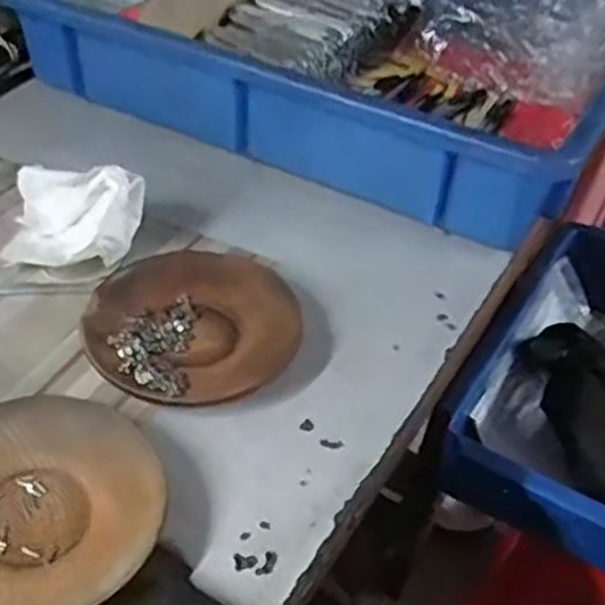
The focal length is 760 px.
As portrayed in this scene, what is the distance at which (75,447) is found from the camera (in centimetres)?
34.3

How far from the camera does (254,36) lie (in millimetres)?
626

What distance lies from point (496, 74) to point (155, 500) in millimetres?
473

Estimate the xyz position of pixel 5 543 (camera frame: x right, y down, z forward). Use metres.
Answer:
(-0.128, 0.103, 0.308)

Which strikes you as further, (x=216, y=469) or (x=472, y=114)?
(x=472, y=114)

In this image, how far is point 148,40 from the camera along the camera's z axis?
1.747 ft

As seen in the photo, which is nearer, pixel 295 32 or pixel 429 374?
pixel 429 374

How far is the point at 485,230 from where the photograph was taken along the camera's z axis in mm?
490

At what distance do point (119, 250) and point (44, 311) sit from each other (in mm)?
64

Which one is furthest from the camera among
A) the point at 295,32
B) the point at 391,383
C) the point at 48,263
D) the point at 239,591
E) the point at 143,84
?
the point at 295,32

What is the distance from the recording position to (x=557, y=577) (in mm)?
617

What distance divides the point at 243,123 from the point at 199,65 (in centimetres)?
4.7

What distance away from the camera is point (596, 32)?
1.995ft

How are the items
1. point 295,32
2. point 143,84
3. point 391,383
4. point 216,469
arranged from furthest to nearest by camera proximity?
1. point 295,32
2. point 143,84
3. point 391,383
4. point 216,469

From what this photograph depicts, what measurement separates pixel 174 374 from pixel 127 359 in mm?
27

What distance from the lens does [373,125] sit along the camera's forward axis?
1.566 ft

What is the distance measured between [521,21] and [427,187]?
237 millimetres

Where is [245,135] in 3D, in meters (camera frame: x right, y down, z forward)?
(-0.041, -0.114, 0.540)

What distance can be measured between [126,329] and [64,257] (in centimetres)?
7.4

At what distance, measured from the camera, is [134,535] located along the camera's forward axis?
0.306 meters

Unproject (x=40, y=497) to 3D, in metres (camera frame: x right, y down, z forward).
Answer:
(-0.118, 0.088, 0.326)

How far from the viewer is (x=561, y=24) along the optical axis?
0.629 m

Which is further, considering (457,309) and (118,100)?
(118,100)
